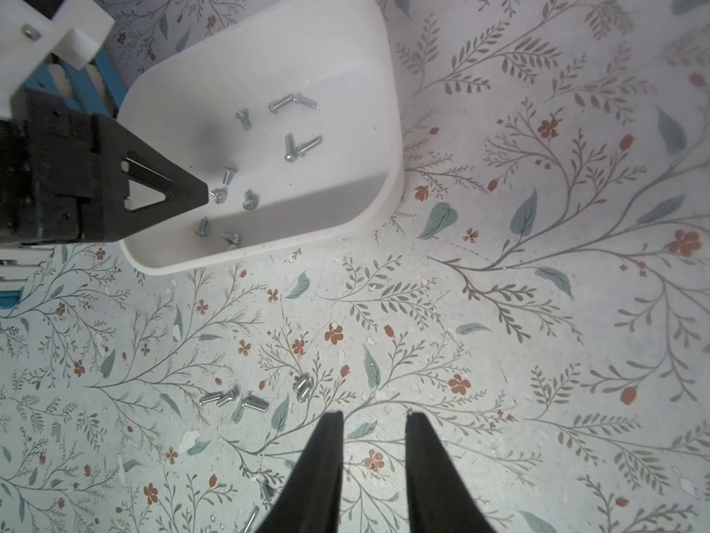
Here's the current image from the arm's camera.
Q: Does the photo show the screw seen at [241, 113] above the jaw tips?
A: yes
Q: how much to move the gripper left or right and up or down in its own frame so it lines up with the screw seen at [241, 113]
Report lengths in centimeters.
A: 13.2 centimeters to the left and 7.7 centimeters up
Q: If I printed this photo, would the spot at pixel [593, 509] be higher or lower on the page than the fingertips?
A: lower
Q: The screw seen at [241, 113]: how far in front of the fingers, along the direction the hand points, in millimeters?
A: 260 millimeters
